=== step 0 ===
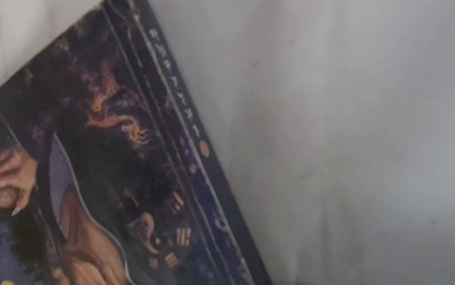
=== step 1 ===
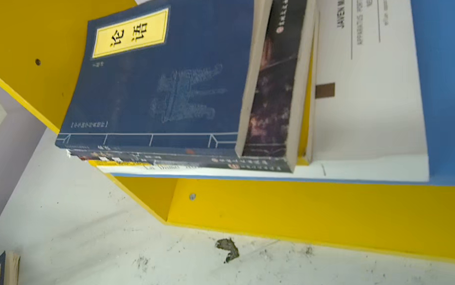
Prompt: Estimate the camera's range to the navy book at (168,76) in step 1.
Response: Around 10.1 inches

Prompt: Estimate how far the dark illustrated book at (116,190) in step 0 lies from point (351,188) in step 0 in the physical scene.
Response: Around 2.6 inches

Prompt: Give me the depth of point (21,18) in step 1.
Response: Around 10.1 inches

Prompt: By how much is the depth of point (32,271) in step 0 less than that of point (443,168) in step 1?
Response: 4.7 inches

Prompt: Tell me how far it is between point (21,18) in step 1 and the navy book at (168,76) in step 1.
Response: Around 5.7 inches

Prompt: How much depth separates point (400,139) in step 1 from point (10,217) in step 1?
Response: Around 15.0 inches

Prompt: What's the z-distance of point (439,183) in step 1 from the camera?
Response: Around 9.6 inches

